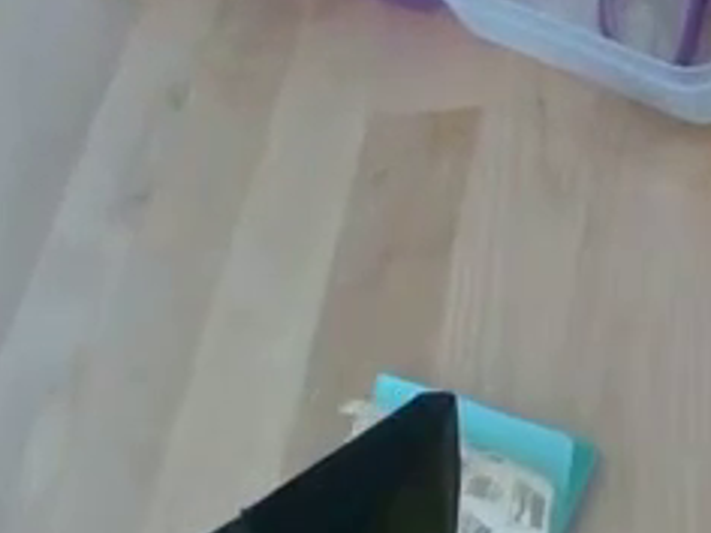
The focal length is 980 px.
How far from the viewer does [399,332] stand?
339 millimetres

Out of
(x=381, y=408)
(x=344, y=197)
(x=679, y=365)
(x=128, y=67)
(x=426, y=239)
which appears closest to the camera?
(x=679, y=365)

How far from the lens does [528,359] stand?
310 millimetres

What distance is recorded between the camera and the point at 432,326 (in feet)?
1.10

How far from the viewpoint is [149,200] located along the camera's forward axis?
428mm

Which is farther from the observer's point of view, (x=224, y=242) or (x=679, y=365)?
(x=224, y=242)

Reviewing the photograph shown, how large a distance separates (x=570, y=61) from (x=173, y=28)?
210 mm

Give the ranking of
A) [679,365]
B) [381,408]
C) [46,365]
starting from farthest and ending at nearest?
[46,365] > [381,408] > [679,365]

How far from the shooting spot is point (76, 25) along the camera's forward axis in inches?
20.05

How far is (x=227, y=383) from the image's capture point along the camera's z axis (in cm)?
36.4

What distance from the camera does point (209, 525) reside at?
1.117 feet

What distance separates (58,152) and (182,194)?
80mm

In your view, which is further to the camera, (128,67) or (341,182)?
(128,67)

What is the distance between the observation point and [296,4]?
17.50 inches

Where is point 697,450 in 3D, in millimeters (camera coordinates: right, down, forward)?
(99, 54, 269)

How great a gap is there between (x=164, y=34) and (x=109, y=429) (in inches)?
7.49

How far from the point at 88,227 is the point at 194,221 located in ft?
0.17

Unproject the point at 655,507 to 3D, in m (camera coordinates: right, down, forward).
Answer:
(0.085, 0.069, 0.268)

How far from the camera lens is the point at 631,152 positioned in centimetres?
32.7

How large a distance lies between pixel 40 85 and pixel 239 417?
0.23 meters

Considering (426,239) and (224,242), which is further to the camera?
(224,242)

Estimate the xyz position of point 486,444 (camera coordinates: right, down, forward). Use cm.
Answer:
(3.9, 5.2, 28.6)

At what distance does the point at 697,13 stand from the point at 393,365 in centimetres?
16.3
